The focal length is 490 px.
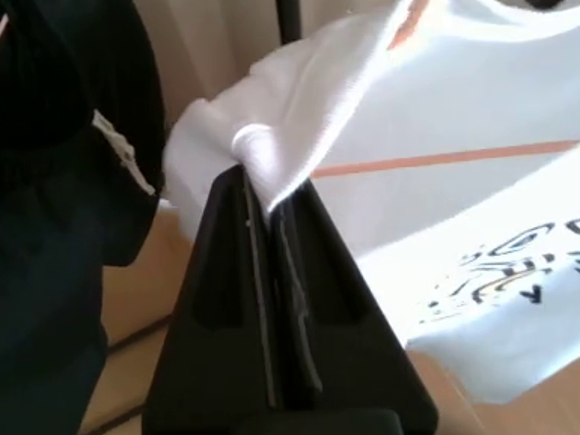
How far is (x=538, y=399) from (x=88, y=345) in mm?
960

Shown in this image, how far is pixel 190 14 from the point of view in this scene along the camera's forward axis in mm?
882

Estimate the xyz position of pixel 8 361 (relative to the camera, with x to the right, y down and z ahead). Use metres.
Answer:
(-0.228, 0.118, 0.372)

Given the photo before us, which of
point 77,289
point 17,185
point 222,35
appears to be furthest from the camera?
point 222,35

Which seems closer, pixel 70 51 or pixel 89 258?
pixel 70 51

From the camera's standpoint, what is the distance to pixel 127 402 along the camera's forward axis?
3.746ft

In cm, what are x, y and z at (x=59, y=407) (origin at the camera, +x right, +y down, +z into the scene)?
(-23.5, 19.5, 47.7)

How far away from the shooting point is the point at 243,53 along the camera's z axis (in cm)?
104.6

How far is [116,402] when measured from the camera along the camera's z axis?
1.144 metres

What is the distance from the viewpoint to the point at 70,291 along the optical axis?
432mm

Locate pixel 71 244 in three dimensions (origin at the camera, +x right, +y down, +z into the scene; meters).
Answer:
(-0.182, 0.023, 0.389)

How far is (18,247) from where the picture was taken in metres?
0.318

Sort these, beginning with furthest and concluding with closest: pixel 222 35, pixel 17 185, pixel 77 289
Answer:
pixel 222 35, pixel 77 289, pixel 17 185

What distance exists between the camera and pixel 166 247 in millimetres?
1283

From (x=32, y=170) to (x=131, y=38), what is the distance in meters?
0.216

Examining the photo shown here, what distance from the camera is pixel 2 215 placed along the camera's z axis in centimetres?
30.2

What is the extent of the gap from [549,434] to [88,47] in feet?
3.726

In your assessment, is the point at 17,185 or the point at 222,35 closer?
the point at 17,185

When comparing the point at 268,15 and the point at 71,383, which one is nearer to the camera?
the point at 71,383

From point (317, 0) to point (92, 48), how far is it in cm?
74.7

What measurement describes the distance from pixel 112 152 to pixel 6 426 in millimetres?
258

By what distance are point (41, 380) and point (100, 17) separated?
33.8 cm

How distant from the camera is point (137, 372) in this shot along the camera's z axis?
1164 millimetres
